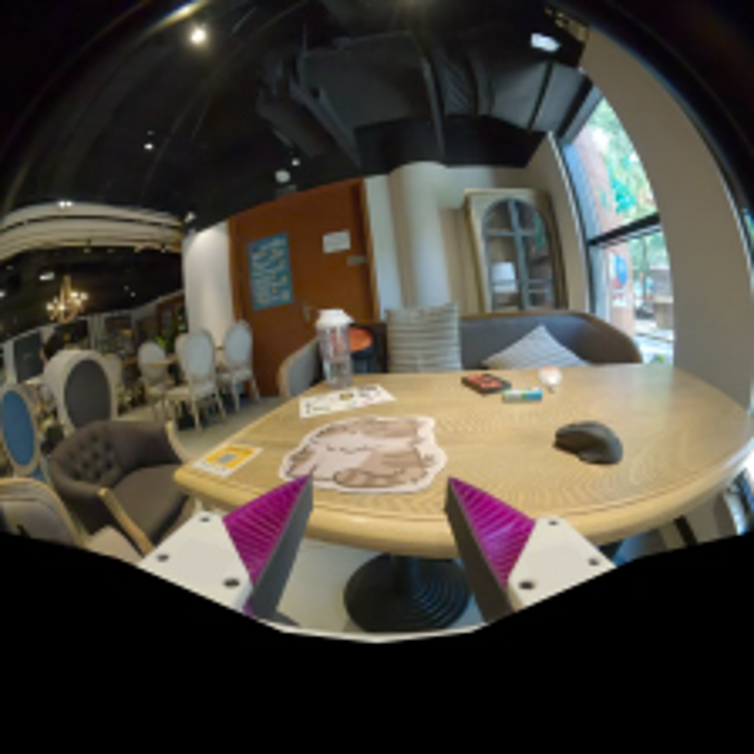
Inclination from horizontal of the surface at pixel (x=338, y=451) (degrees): 2
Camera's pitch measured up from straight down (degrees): 76
